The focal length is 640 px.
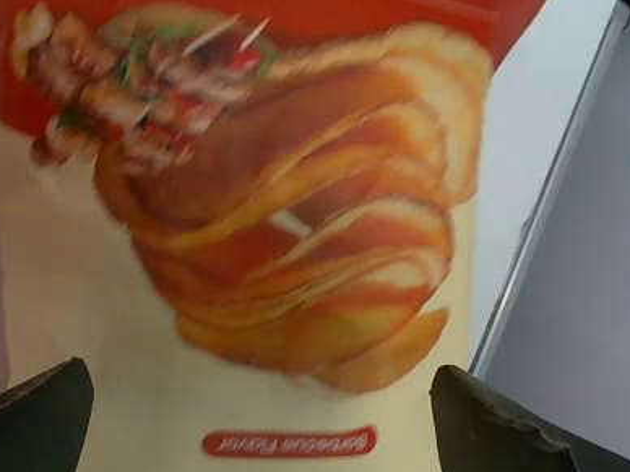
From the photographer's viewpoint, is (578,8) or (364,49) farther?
(578,8)

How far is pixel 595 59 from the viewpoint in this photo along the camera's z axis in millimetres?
352

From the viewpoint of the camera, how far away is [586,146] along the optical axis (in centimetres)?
39.8

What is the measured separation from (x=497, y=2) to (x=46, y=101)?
132 millimetres

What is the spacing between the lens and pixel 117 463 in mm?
160

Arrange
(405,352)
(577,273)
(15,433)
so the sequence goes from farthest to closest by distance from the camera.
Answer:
(577,273), (405,352), (15,433)

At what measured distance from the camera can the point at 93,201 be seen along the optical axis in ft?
0.515

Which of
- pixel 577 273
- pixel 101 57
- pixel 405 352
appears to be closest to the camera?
pixel 101 57

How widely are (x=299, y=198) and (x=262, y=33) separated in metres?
0.041

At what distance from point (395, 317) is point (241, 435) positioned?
0.053 metres

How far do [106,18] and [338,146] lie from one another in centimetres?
6.3

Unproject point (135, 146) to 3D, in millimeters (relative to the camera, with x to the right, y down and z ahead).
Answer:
(-44, -21, 156)

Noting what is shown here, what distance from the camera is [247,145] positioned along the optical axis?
0.520 feet

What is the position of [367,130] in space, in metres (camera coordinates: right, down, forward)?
(0.013, -0.026, 0.165)

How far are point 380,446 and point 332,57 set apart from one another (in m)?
0.108

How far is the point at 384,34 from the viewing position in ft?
0.553

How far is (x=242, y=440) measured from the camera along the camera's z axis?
6.58 inches

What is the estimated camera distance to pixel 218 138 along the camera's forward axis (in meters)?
0.157

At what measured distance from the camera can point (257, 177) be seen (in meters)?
0.159

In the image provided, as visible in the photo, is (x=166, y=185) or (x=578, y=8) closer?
(x=166, y=185)

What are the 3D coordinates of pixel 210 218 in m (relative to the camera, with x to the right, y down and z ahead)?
(-0.026, -0.004, 0.158)

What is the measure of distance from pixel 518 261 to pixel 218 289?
9.65 inches

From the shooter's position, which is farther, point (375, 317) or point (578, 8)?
point (578, 8)
